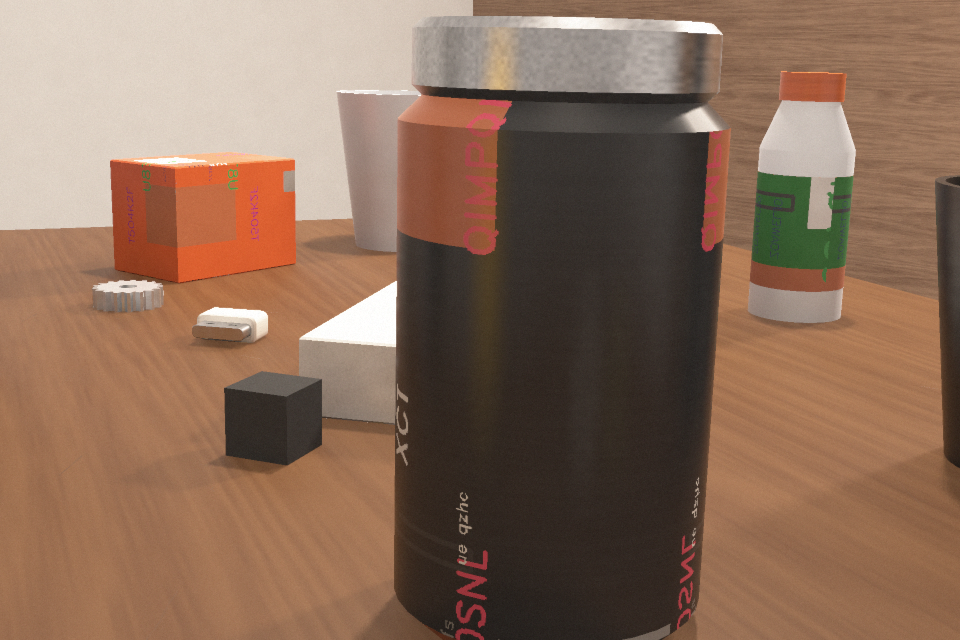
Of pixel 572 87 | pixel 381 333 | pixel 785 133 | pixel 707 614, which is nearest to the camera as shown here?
pixel 572 87

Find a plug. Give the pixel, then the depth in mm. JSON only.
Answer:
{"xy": [231, 325], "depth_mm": 497}

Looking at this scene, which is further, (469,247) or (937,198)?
(937,198)

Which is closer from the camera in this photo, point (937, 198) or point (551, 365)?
point (551, 365)

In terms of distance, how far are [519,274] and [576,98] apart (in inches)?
1.31

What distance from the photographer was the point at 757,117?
413.5 centimetres

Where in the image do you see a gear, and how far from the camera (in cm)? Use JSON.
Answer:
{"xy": [127, 296], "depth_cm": 55.3}

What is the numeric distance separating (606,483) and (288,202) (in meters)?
0.477

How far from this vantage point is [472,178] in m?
0.220

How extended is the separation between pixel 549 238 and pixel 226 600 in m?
0.116

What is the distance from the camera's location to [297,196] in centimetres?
453.2

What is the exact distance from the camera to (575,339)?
0.725 ft

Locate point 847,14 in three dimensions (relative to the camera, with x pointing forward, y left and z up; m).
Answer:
(3.853, -1.184, 0.984)

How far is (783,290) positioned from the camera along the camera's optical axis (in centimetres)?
56.7

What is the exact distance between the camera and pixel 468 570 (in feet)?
0.774

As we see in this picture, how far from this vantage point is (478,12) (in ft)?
16.384

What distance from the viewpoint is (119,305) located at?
1.820ft

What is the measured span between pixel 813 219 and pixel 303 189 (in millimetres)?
4099

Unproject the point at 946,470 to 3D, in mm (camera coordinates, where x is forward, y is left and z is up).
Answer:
(366, -143, -46)
